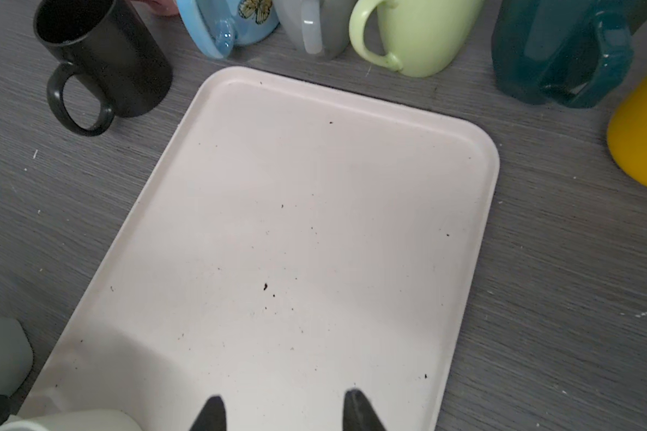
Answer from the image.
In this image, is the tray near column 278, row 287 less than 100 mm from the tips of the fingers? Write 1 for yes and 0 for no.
0

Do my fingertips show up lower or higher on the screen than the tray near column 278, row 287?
The fingertips are lower in the picture.

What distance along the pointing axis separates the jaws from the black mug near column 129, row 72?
Measured along the approach axis, the fingertips are short of the black mug near column 129, row 72 by 284 mm.

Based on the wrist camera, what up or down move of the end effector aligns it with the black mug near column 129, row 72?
In the end effector frame, the vertical misalignment between the approach axis and the black mug near column 129, row 72 is 33 mm up.

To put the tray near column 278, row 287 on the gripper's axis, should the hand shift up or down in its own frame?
In the tool frame, pointing straight at the tray near column 278, row 287 requires the gripper to move down.

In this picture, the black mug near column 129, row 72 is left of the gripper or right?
To grasp the black mug near column 129, row 72, the jaws have to slide left.

